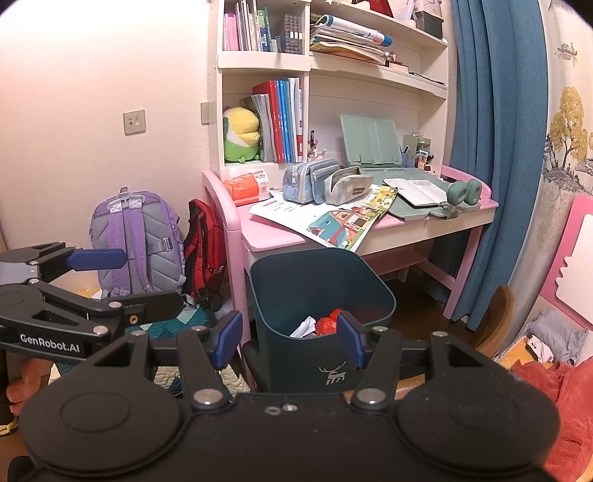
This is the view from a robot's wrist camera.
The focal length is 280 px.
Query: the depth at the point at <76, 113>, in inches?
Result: ~26.5 in.
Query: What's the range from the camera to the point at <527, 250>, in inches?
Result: ~33.9 in.
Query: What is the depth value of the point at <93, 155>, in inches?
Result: ~30.5 in.
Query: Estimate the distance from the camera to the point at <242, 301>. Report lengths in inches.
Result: ~27.8 in.
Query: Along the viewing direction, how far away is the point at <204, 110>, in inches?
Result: ~34.8 in.
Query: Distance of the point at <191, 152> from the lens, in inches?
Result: ~36.9 in.
